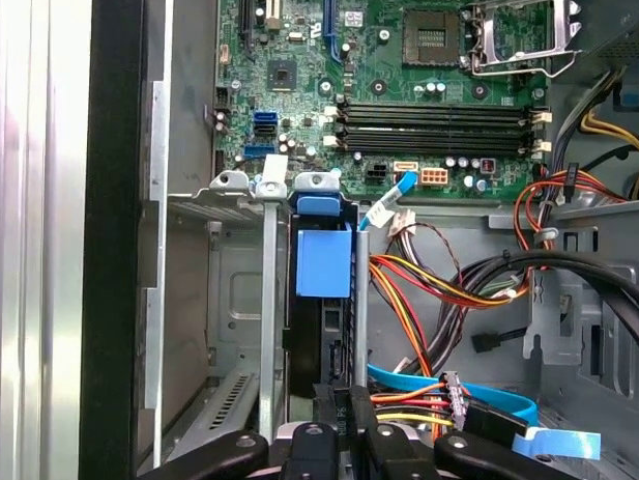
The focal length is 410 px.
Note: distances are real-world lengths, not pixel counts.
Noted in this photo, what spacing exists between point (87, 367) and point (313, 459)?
93 millimetres

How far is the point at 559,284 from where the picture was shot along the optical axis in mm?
258

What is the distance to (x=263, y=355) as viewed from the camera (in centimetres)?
16.2

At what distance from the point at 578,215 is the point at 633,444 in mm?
130

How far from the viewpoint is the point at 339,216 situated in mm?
162

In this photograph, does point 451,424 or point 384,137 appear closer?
point 451,424

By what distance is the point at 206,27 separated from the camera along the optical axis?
281 millimetres

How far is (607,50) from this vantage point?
26.2cm

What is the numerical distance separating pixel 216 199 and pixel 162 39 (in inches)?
2.59

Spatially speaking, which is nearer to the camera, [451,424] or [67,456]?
[451,424]

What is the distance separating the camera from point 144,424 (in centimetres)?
14.8

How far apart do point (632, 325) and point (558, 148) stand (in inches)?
5.77

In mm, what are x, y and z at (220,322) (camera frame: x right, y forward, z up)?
(-76, 312, -63)

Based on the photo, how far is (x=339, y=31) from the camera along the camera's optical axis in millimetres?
303

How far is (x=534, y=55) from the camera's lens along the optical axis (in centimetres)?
28.4

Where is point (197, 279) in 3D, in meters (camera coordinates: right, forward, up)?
(-0.083, 0.279, -0.027)

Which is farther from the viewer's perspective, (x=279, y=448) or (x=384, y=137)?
(x=384, y=137)
